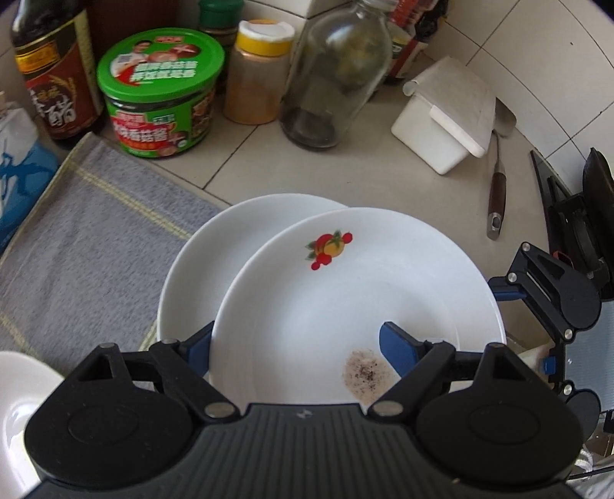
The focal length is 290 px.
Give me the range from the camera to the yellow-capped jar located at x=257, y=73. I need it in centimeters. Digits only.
20.6
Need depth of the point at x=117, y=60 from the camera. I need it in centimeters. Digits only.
14.6
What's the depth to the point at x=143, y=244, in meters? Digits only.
0.189
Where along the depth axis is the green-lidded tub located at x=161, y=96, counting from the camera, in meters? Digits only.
0.155
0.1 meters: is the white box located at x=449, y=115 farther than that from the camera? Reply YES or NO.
YES.
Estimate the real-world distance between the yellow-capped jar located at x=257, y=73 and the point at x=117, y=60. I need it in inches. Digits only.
4.7
